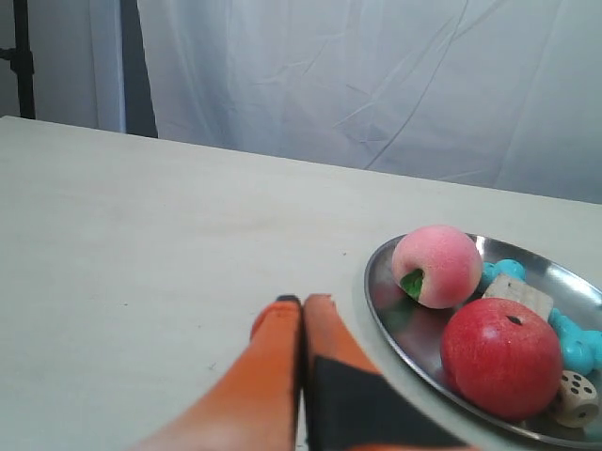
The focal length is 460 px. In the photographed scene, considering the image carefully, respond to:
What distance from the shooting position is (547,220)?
0.66 metres

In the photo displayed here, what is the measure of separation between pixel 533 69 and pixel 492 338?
58.4cm

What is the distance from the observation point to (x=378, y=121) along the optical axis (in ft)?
2.72

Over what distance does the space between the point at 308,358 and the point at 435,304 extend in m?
0.35

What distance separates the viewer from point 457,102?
79.6 centimetres

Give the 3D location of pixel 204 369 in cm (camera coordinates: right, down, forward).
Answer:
(-6.9, 12.0, 33.8)

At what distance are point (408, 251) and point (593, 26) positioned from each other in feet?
1.77

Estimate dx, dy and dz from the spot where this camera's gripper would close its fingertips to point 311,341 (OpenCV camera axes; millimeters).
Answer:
(1, -4, -27)

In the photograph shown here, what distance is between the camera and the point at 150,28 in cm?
82.1

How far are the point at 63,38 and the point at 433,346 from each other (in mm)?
1001

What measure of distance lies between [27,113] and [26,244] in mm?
504

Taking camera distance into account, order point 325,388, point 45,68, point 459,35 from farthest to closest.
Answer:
point 45,68 > point 459,35 > point 325,388

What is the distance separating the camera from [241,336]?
371 millimetres

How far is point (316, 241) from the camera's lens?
1.690 ft

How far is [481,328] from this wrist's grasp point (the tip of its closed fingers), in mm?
252

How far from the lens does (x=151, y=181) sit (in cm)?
58.0

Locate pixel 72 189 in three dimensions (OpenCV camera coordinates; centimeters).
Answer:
(-26.0, -1.8, 53.5)

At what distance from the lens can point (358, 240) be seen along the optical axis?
0.53 m

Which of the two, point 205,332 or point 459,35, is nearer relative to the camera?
point 205,332

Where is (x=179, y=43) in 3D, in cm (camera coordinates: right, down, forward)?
(-21.2, -28.4, 82.0)

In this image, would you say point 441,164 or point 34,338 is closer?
point 34,338

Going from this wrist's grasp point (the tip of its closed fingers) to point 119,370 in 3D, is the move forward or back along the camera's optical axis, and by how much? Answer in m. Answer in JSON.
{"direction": "forward", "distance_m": 0.207}

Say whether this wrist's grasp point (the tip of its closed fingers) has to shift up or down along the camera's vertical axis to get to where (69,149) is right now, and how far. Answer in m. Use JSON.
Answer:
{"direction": "up", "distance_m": 0.106}

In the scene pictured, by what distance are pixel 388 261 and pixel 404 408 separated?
0.41 m

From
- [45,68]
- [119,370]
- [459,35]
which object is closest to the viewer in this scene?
[119,370]

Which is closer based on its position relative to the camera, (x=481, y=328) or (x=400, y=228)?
(x=481, y=328)

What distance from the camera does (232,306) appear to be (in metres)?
0.40
